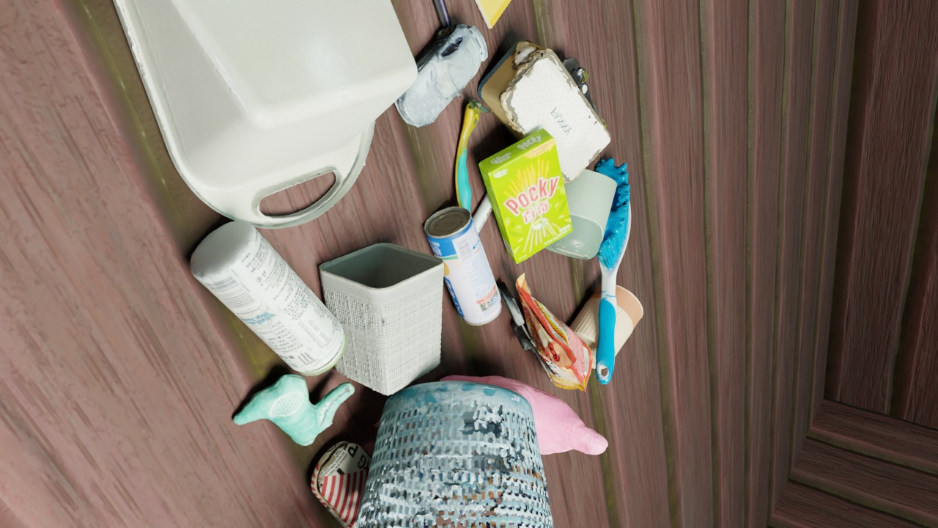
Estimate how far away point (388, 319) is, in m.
0.597
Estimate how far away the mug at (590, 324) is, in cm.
103.0
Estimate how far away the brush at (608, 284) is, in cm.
95.7
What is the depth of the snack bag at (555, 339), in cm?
86.2
